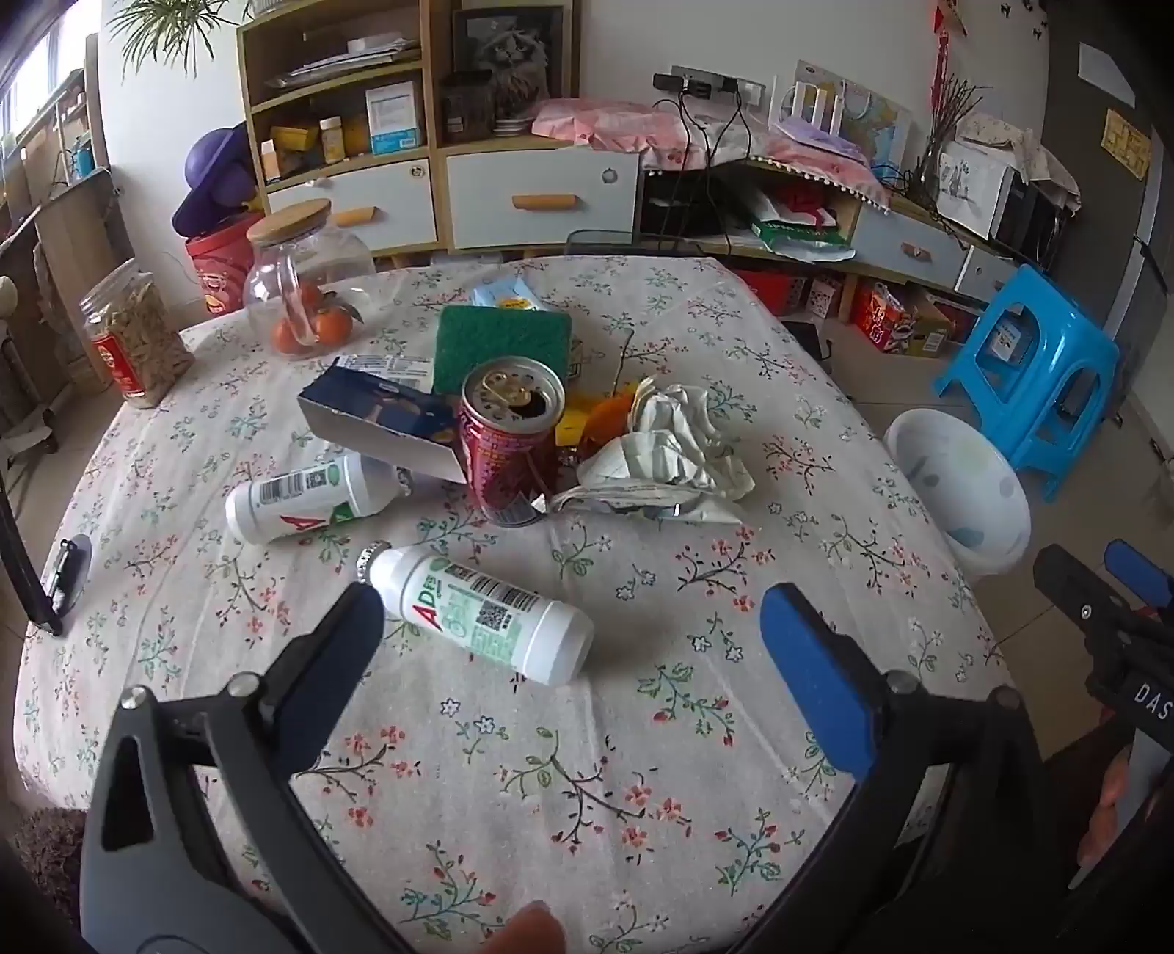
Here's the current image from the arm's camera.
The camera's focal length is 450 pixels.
- Pushing the red can near (x=511, y=398) away from the snack jar near (x=299, y=316): right or left, camera view?
- Right
- Moving the snack jar near (x=299, y=316) only sideways to close the gap with the red can near (x=511, y=398), does it go left or right?
- Right
